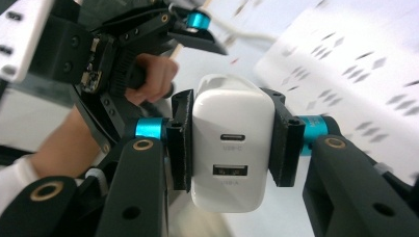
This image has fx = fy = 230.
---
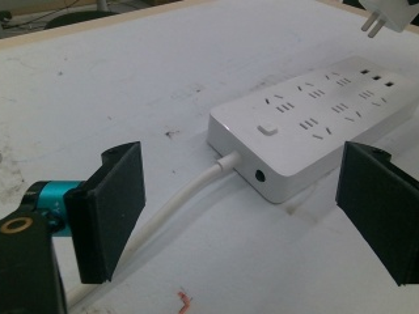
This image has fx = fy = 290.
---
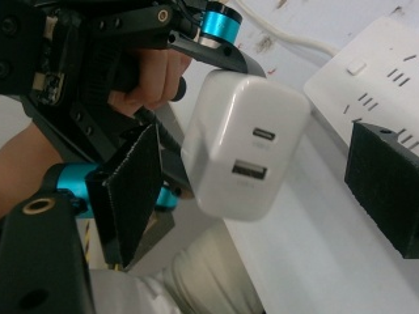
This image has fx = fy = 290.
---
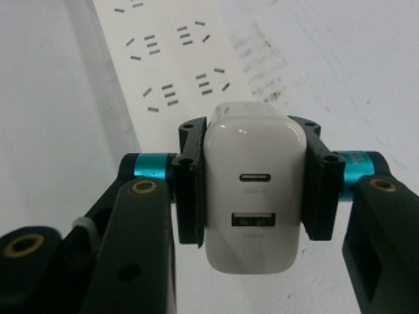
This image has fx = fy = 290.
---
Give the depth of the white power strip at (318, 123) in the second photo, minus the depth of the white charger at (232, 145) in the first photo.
12.7 cm
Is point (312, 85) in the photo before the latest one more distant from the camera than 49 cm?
No
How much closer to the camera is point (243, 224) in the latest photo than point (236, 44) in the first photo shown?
27.1 cm
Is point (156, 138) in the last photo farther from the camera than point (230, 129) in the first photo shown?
Yes
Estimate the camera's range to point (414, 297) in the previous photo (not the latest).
Approximately 16.1 cm
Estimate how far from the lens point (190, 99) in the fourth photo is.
Approximately 19.9 cm
